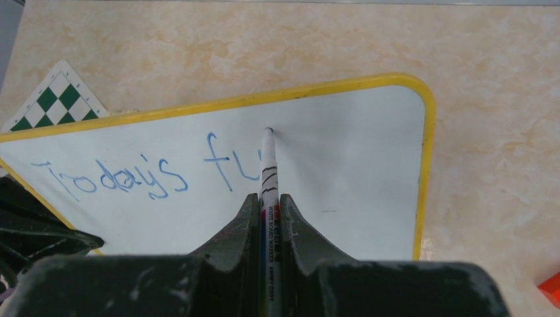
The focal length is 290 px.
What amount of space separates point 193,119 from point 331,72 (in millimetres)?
262

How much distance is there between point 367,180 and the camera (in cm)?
19.9

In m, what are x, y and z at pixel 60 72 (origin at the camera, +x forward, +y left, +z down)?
(0.528, 0.412, -0.165)

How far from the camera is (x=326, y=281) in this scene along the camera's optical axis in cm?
3.2

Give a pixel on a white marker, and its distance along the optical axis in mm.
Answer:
[269,165], 149 mm

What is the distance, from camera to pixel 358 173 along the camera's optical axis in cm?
19.7

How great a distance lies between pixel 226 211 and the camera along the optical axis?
24.5 centimetres

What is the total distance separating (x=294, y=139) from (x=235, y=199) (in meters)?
0.081

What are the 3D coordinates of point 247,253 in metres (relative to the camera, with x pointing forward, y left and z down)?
(0.074, 0.009, 0.024)

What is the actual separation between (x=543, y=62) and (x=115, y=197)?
488mm

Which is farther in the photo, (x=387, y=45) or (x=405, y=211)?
(x=387, y=45)

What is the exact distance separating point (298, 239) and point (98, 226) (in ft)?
0.946

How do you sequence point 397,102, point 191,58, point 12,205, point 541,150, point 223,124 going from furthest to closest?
point 191,58
point 541,150
point 12,205
point 223,124
point 397,102

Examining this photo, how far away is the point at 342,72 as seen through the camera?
0.391 metres

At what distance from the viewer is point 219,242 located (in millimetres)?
83

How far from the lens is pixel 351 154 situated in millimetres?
187

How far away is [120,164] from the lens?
22.8cm

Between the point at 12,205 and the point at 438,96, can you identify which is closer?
the point at 12,205
